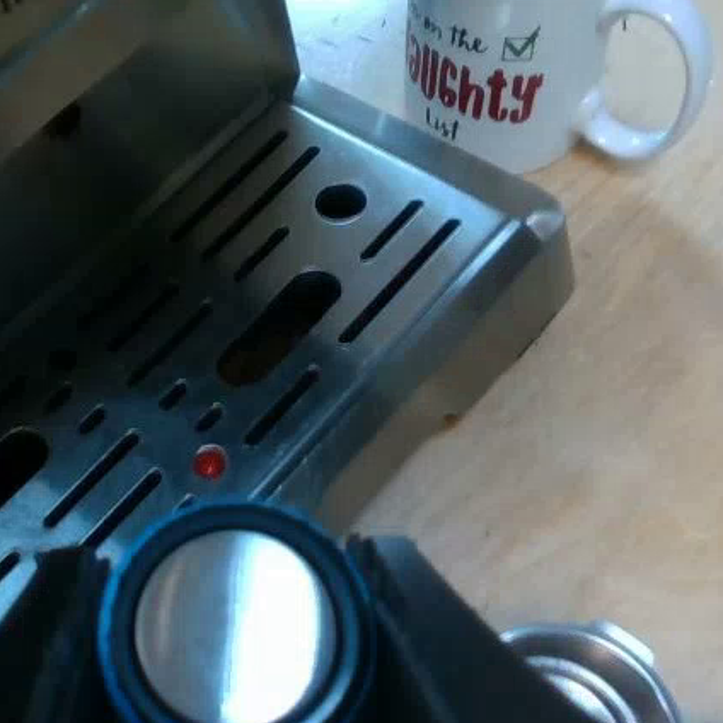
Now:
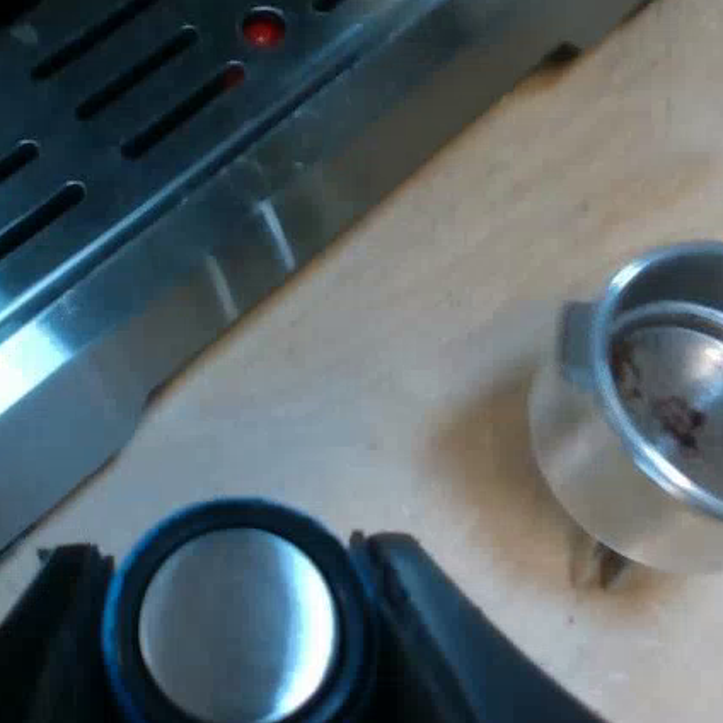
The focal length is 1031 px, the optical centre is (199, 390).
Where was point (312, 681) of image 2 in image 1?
moved
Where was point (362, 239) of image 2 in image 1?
hidden
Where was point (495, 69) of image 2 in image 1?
[394, 449]
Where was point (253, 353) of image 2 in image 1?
hidden
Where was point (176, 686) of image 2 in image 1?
moved
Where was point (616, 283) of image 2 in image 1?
hidden
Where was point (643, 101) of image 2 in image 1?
[529, 431]
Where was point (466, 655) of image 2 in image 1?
on the gripper
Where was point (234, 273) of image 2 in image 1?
hidden
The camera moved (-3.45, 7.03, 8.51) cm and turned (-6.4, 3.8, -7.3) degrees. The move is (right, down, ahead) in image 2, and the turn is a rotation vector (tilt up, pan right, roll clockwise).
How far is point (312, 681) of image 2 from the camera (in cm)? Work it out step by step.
Same point in image 1: it moved, so can't triangulate
Estimated depth ~ 9.1 cm
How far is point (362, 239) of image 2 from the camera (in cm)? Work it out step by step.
Same point in image 1: hidden, so can't triangulate
Estimated depth ~ 28.5 cm
